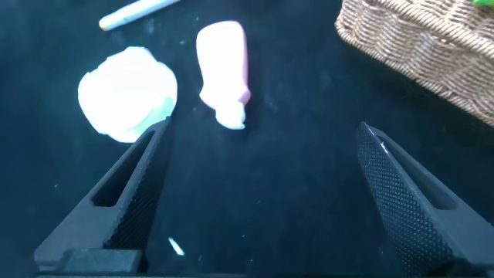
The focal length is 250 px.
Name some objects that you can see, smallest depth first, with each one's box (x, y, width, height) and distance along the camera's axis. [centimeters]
woven wicker basket: [336, 0, 158, 126]; 17.9 cm
pink plastic bottle: [196, 21, 55, 109]; 25.9 cm
white crumpled ball: [78, 47, 99, 96]; 26.6 cm

